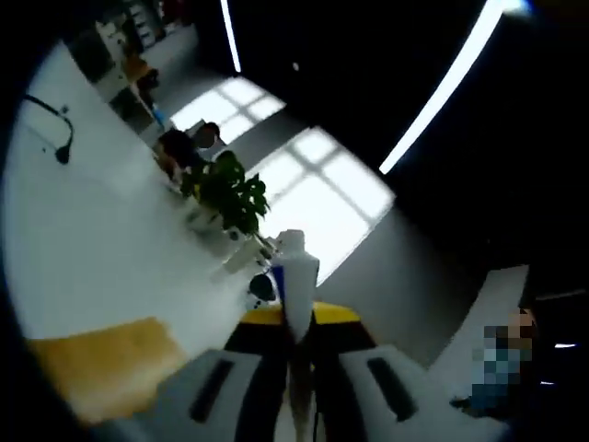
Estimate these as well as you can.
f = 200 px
Is pixel 192,106 further away from the camera than pixel 401,284?
Yes.

distance from camera to pixel 416,242?
Looking through the camera, pixel 416,242 is about 2.43m away.

Which one's further back, pixel 244,94 or pixel 282,156?
Looking at pixel 244,94 and pixel 282,156, the one further back is pixel 244,94.

How far off is pixel 320,162 from whoever took this picture?
The depth at pixel 320,162 is 2.82m.

What distance separates pixel 244,94 from pixel 282,156?
In the real scene, pixel 244,94 and pixel 282,156 are separated by 1.96m, point to point.

Taking depth into account, what's the distance between pixel 363,166 and pixel 401,284?
Straight-line distance, pixel 363,166 to pixel 401,284: 1.84m.

